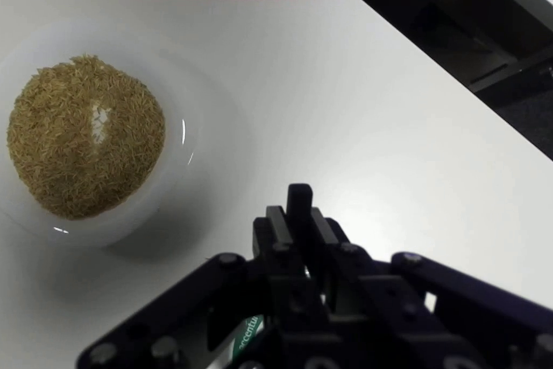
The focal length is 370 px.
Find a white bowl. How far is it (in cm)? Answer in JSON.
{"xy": [67, 39], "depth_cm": 37.5}
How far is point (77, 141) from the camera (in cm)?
38.4
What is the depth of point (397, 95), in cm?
39.8
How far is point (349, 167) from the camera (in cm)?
39.3
